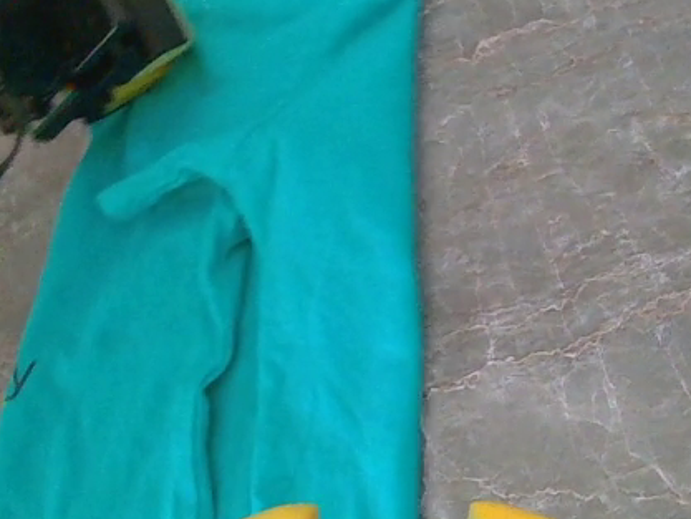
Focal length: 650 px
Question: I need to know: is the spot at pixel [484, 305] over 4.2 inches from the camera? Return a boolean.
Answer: true

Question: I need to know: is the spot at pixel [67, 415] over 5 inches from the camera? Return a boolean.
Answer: true

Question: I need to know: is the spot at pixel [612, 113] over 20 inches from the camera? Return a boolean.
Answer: false

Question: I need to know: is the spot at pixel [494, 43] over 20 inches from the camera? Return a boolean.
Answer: false

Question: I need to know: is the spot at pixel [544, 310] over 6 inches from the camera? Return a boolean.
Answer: true

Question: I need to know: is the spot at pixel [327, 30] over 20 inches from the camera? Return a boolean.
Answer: false

